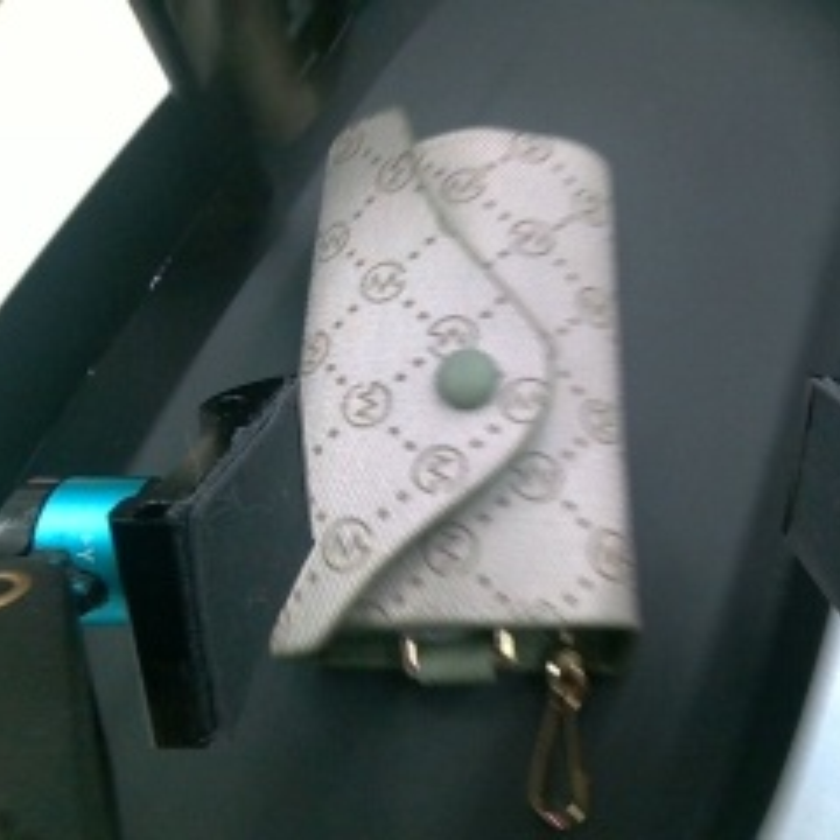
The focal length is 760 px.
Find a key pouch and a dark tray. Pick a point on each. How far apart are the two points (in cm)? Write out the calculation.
Key pouch: at (470, 568), depth ≈ 12.5 cm
Dark tray: at (764, 110), depth ≈ 19.4 cm
Difference across the image ≈ 12.8 cm
Depth difference = 19.4 − 12.5 = 6.9 cm
Distance = √(difference across the image² + depth difference²) = √(12.8² + 6.9²) = 14.5 cm
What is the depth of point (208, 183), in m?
0.176
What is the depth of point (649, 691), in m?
0.138
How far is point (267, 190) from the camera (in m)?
0.185
